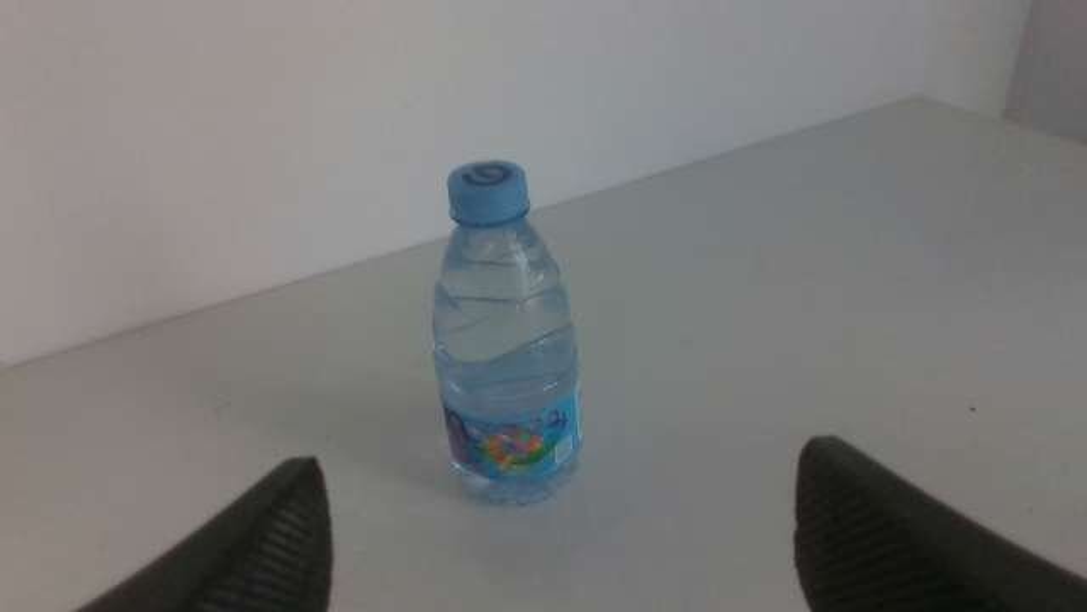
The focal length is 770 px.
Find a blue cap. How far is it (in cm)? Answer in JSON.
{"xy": [488, 187], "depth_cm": 29.6}
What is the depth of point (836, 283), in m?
0.527
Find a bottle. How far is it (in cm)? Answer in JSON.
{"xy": [506, 371], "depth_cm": 33.1}
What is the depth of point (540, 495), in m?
0.380
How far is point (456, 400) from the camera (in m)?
0.346
